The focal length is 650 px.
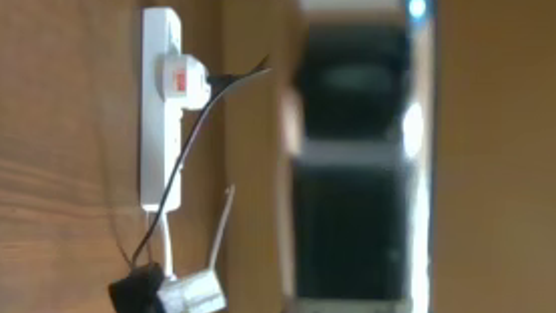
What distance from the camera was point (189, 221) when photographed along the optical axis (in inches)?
33.34

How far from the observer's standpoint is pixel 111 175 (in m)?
0.587

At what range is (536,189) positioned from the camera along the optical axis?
980mm

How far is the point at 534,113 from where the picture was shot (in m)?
0.997

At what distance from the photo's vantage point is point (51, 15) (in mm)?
481

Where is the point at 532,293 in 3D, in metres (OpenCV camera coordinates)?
(0.388, 0.210, 0.961)

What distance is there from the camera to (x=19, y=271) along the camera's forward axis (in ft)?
1.413

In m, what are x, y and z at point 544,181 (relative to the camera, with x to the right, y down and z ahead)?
(0.419, 0.040, 0.979)

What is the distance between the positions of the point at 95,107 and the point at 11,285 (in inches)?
7.03

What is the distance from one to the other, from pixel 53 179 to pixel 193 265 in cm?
39.7

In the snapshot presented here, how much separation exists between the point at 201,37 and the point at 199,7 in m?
0.042

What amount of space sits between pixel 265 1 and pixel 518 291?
0.632 meters

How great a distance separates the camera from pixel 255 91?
1107 mm

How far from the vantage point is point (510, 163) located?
992mm

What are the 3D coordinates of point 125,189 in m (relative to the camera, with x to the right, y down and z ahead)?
(-0.134, 0.029, 0.619)

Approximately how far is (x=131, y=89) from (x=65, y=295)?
224 mm

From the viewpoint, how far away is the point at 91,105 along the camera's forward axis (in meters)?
0.548

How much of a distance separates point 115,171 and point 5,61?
193 millimetres
